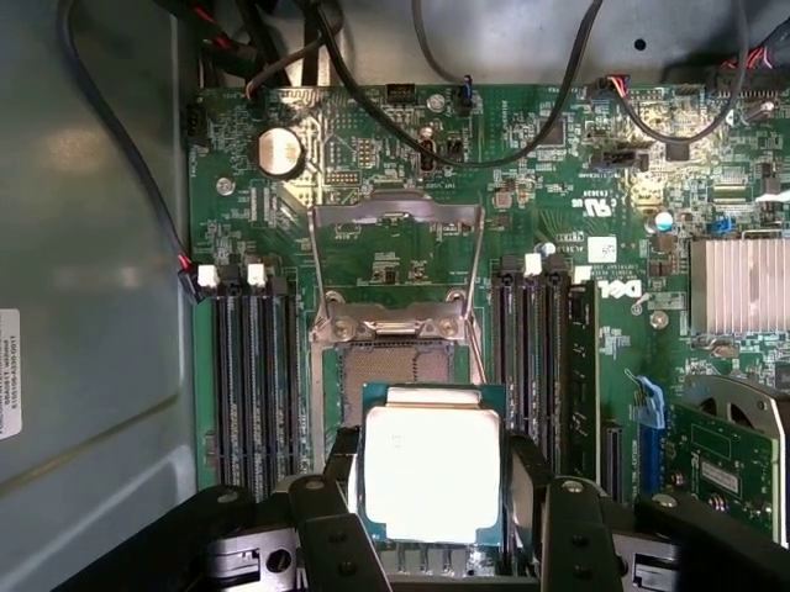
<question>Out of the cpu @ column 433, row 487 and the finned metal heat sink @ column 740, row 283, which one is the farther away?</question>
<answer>the finned metal heat sink</answer>
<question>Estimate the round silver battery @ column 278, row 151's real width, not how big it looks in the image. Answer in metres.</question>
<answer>0.021 m</answer>
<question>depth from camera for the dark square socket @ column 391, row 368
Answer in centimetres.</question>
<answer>21.5 cm</answer>
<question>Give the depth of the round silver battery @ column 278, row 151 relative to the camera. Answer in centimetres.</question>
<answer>21.1 cm</answer>
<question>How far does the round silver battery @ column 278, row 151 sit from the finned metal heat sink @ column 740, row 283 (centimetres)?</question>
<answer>20.9 cm</answer>
